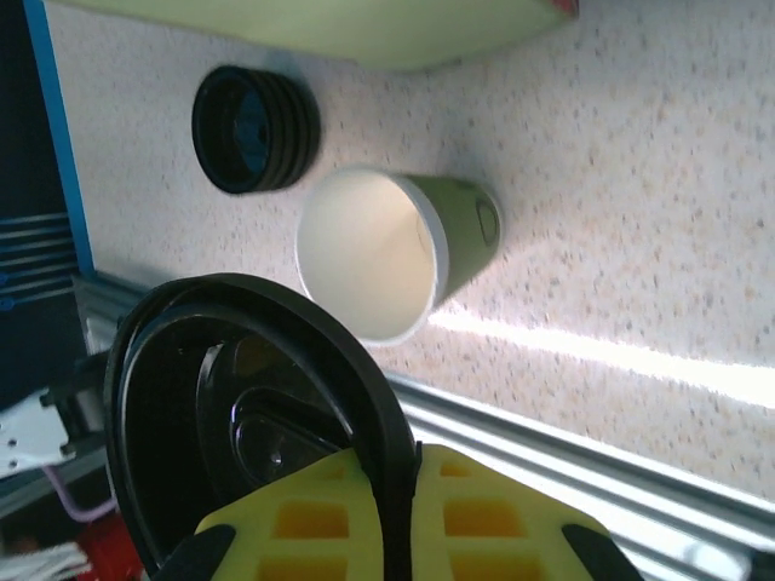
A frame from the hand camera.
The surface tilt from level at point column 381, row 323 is 70°.
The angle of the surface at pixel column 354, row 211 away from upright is 4°.
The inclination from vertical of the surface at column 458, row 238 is 8°.
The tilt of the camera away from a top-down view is 39°.
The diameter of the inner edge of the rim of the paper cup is 3 inches.
